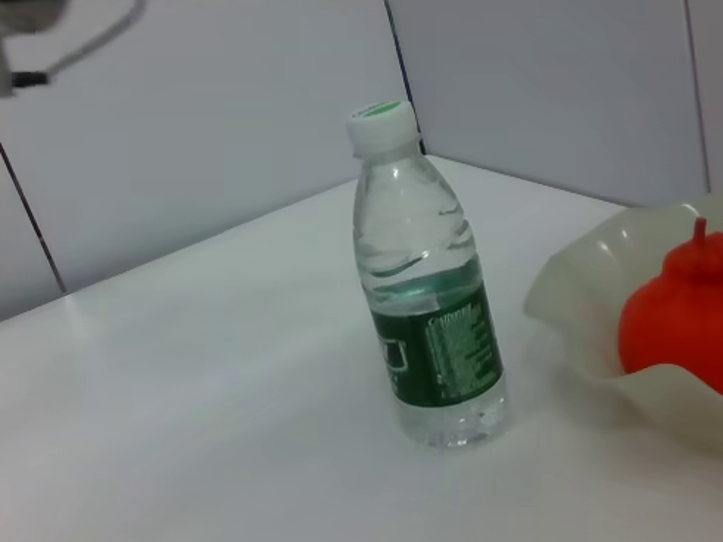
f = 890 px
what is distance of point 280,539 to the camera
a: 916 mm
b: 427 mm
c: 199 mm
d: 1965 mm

b: 427 mm

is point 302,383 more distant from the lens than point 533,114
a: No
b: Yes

a: No

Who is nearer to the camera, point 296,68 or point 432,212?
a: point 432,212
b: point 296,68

a: point 432,212

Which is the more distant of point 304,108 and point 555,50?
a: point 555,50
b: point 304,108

b: point 304,108

